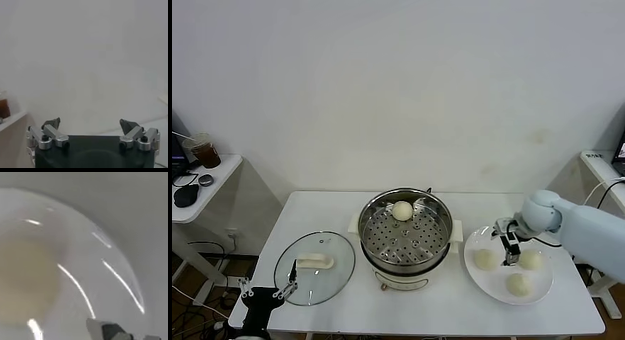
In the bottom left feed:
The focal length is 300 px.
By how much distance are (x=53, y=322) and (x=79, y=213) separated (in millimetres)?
108

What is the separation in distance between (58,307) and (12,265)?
62 millimetres

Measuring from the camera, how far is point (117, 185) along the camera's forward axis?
31.5 cm

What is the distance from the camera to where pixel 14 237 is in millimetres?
278

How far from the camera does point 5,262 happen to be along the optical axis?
0.277 m

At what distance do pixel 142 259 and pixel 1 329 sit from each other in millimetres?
159

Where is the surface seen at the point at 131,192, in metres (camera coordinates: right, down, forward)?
(0.045, -0.063, 0.320)

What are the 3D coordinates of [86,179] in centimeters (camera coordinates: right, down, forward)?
(0.1, -7.5, 30.4)

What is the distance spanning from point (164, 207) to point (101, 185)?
0.226ft

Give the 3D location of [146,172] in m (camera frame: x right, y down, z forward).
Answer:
(0.060, -0.084, 0.324)

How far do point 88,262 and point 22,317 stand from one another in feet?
0.276

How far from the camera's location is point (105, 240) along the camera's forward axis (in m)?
0.308

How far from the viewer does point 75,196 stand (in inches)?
11.88

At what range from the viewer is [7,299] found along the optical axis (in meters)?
0.280

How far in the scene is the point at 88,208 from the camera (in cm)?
30.7

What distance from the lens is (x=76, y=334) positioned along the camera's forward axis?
30.6cm

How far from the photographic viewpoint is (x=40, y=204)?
28.2cm
